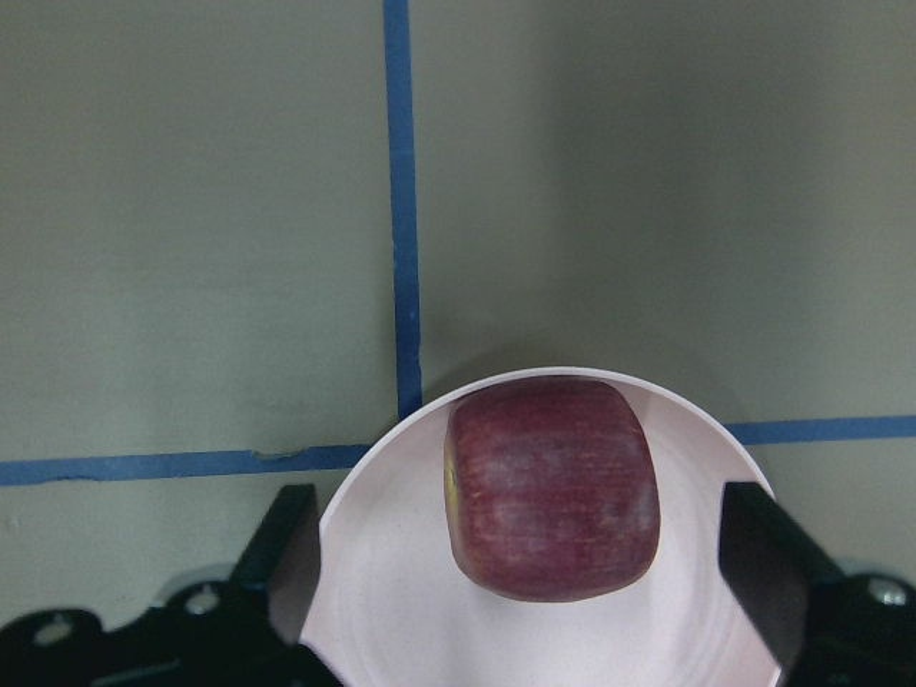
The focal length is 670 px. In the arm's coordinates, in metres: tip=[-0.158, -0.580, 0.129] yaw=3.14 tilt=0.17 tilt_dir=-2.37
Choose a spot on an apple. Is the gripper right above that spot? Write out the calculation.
Apple: at (551, 493)
Spot straight below the gripper: (491, 452)
Offset right in the image ≈ 0.017 m
Offset up in the image ≈ -0.011 m
Image right, in the arm's axes = (cos(yaw), sin(yaw)) = (cos(3.14), sin(3.14)) = (-1.000, 0.002)
Image up, in the arm's axes = (-sin(yaw), cos(yaw)) = (-0.002, -1.000)
Move = offset right × image right + offset up × image up = 0.017 × (-1.000, 0.002) + (-0.011) × (-0.002, -1.000) = (-0.017, 0.011) m
New position = tip + move = (-0.158, -0.580) + (-0.017, 0.011) = (-0.175, -0.569) m
Length of the move = √((-0.017)² + 0.011²) = 0.02025 m
Lined up (within 0.02 m)? 0.02025 ≥ 0.02, so no
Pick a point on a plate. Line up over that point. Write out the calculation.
Plate: at (398, 619)
Spot straight below the gripper: (491, 452)
Offset right in the image ≈ -0.032 m
Offset up in the image ≈ -0.086 m
Image right, in the arm's axes = (cos(yaw), sin(yaw)) = (cos(3.14), sin(3.14)) = (-1.000, 0.002)
Image up, in the arm's axes = (-sin(yaw), cos(yaw)) = (-0.002, -1.000)
Move = offset right × image right + offset up × image up = -0.032 × (-1.000, 0.002) + (-0.086) × (-0.002, -1.000) = (0.032, 0.086) m
New position = tip + move = (-0.158, -0.580) + (0.032, 0.086) = (-0.126, -0.494) m
Length of the move = √(0.032² + 0.086²) = 0.092 m
Lined up already (within 0.02 m)? 0.092 ≥ 0.02, so no
